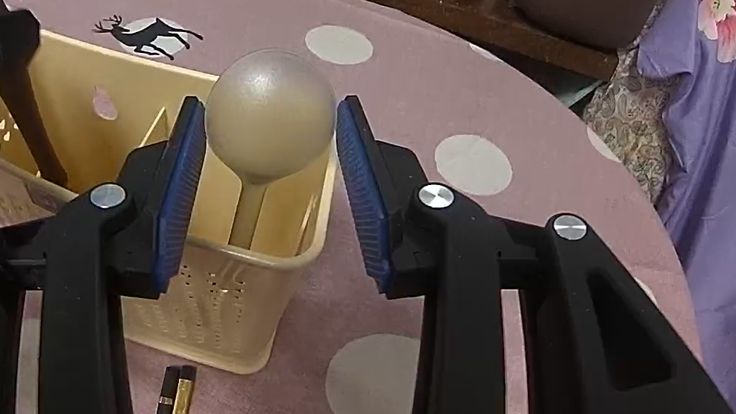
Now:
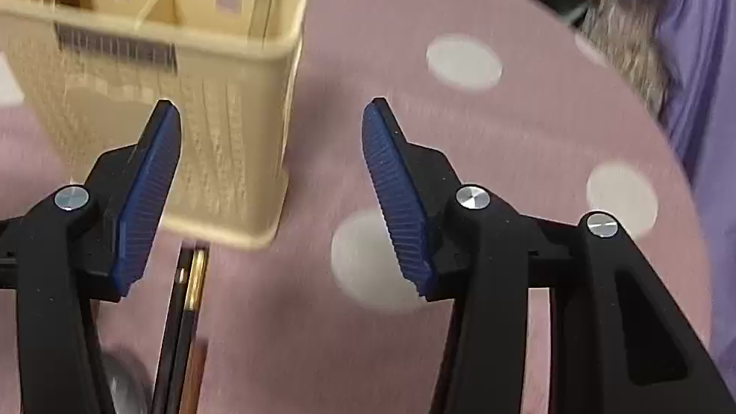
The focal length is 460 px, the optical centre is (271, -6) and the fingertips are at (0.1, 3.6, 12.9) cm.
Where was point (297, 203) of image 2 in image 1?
[292, 328]
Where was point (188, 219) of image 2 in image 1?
[176, 344]
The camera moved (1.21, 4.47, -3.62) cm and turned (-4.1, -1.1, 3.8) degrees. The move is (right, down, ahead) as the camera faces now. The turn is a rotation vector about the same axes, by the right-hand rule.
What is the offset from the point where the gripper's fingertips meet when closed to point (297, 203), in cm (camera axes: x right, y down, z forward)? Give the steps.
Same point in image 1: (292, 328)
Lens distortion: too large to triangulate
Depth by eye ~ 26.1 cm
Right of the camera ~ 1.6 cm
Down from the camera ~ 12.8 cm
Offset = (right, down, depth) - fingertips = (1.6, 12.8, 26.1) - (0.1, 3.6, 12.9) = (1.5, 9.2, 13.2) cm
Would closing now pinch that exact spot? no
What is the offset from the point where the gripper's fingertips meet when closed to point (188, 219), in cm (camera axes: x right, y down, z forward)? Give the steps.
Same point in image 1: (176, 344)
Lens distortion: too large to triangulate
Depth by eye ~ 23.5 cm
Right of the camera ~ -4.7 cm
Down from the camera ~ 12.8 cm
Offset = (right, down, depth) - fingertips = (-4.7, 12.8, 23.5) - (0.1, 3.6, 12.9) = (-4.8, 9.2, 10.6) cm
Would closing now pinch that exact spot? no
